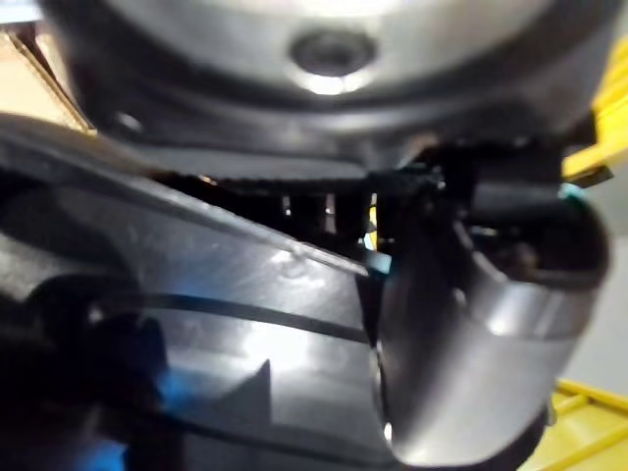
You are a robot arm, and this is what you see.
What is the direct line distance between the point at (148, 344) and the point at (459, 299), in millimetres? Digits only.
115
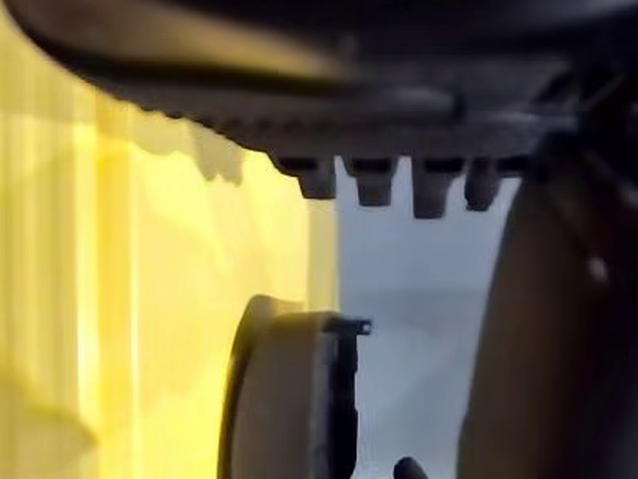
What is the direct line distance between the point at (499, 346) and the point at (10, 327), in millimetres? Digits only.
126
